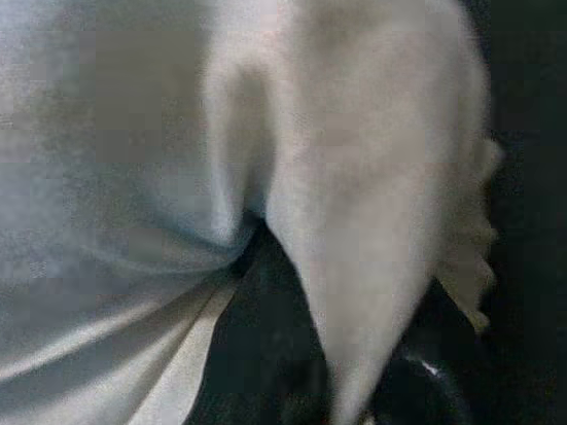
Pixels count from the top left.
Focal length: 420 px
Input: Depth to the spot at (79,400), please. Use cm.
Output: approx. 8.4 centimetres
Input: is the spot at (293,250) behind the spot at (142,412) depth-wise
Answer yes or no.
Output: no
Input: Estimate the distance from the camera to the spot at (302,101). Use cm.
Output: approx. 6.1 centimetres
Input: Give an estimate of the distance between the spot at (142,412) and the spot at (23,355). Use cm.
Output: approx. 2.5 centimetres
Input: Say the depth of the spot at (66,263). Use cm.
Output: approx. 6.9 centimetres
